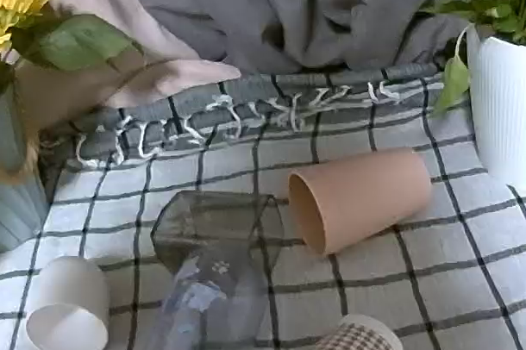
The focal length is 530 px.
Sliding the tan cup at pixel 359,199 over to the white cup at pixel 70,311 would move it in the image in this vertical direction: down.
direction to move the white cup at pixel 70,311 to reach the tan cup at pixel 359,199, left or right: right
